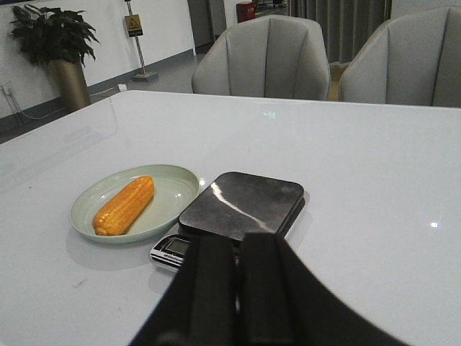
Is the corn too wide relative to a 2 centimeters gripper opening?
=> yes
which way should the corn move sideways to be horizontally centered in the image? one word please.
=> right
